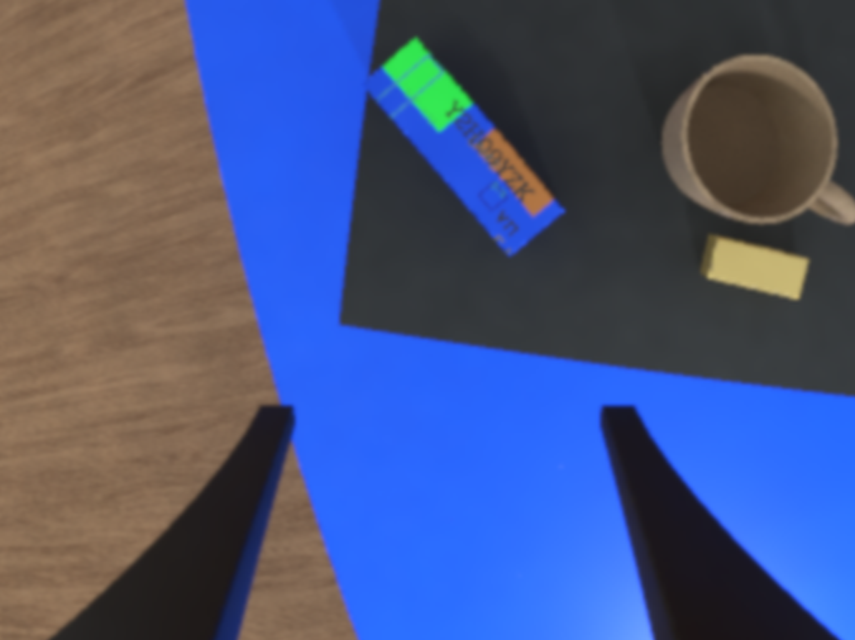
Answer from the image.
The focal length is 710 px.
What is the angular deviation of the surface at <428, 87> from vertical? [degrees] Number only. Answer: 90
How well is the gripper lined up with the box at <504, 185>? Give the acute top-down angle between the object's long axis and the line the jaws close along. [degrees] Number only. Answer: 50
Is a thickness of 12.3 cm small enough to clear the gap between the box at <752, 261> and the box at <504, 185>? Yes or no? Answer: no
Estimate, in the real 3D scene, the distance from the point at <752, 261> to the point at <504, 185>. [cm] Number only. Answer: 13.6
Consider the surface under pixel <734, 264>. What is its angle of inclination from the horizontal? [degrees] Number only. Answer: 0
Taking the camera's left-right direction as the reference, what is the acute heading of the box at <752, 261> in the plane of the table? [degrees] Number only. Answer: 11
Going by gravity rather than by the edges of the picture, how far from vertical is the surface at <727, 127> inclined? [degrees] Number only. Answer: 90
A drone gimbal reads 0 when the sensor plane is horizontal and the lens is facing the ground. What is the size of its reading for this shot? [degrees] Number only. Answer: 14
